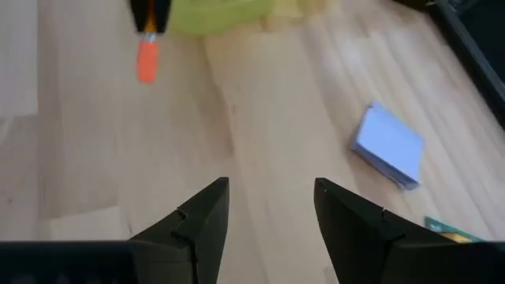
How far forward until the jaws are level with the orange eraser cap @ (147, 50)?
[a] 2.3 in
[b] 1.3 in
a
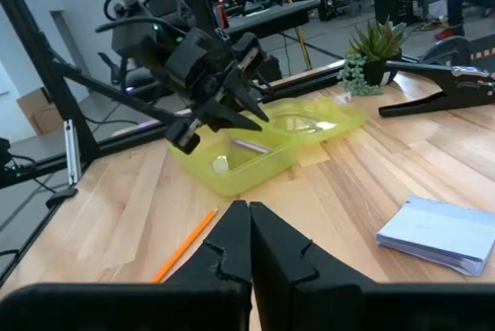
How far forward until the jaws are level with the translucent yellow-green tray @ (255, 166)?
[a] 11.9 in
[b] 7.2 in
a
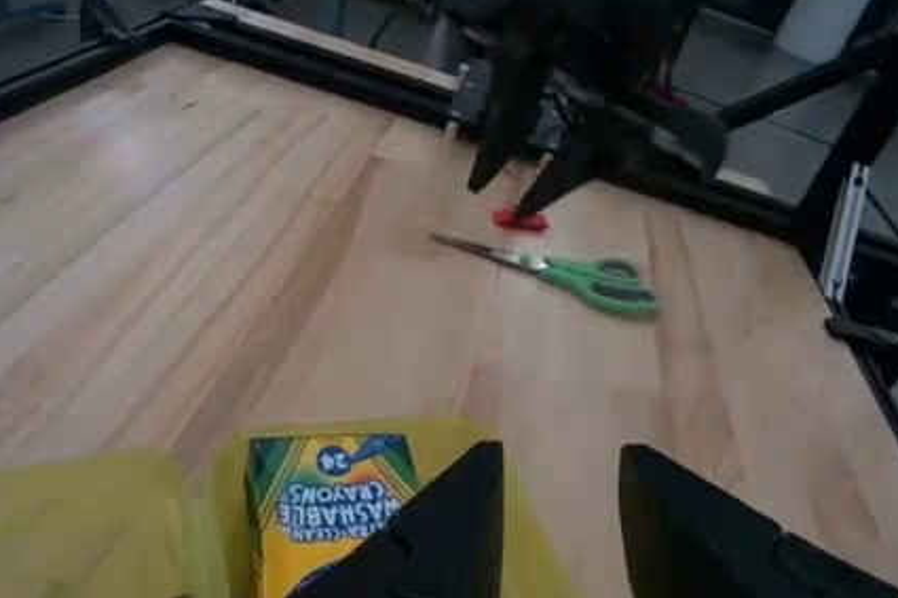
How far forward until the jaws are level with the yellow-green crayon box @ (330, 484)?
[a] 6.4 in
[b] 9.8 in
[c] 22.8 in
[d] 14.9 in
a
